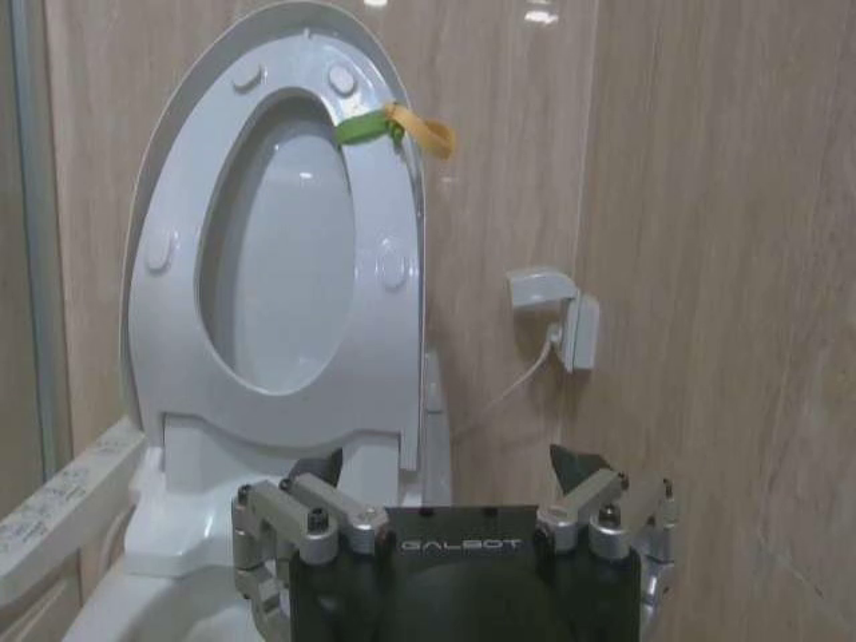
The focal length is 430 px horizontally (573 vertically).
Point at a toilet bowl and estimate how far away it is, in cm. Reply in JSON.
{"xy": [274, 351], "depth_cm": 59.7}
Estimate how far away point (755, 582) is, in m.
0.40
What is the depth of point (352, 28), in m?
0.60
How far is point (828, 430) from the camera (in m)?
0.34
